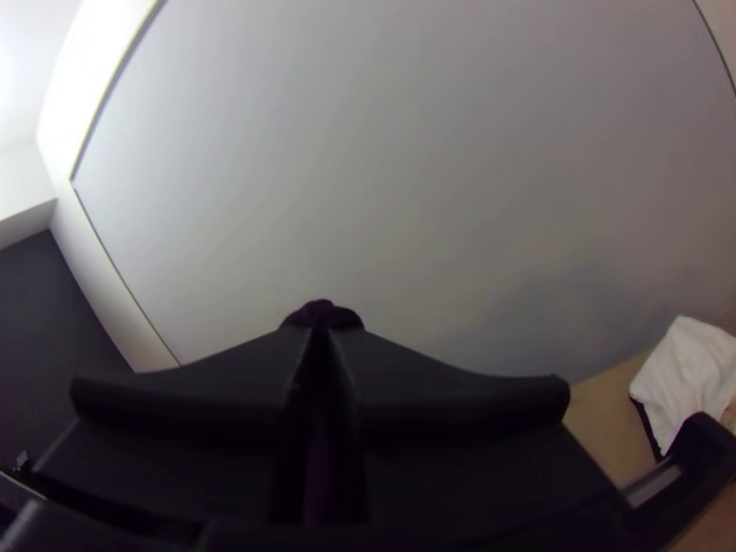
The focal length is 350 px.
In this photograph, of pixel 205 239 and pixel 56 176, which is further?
pixel 56 176

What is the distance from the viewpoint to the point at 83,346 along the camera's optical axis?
1.327 meters

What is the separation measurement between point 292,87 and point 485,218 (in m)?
0.449

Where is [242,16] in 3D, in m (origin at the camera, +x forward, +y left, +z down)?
(0.560, 0.253, -0.547)

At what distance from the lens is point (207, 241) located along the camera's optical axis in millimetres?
874

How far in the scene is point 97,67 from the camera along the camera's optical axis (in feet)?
2.437

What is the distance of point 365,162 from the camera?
0.639 m

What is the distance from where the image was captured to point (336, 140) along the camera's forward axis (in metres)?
0.636

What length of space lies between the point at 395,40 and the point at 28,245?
1955 mm

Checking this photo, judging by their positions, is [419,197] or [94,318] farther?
[94,318]

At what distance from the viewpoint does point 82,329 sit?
135.0 cm

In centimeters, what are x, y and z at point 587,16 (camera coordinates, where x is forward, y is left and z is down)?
(38.1, -39.4, -40.9)

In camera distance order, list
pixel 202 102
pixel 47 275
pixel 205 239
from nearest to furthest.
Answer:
pixel 202 102
pixel 205 239
pixel 47 275

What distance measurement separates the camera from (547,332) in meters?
0.671

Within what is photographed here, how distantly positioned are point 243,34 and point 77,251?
1.379m

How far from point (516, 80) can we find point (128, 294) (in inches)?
57.48

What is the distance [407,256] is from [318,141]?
28.8 cm

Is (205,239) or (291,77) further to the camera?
(205,239)

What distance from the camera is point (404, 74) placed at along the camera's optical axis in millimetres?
538

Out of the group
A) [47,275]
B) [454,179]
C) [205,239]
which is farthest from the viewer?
[47,275]

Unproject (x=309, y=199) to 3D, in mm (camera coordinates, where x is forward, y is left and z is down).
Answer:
(714, 122, -159)

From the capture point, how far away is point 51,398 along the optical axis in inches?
42.78

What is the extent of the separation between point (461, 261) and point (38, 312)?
1.875 m
